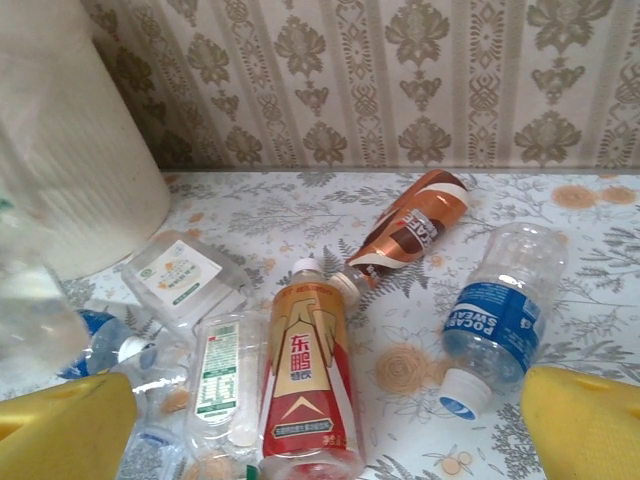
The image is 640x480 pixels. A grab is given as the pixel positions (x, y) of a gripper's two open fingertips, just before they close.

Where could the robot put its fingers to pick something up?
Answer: [[449, 294], [563, 331]]

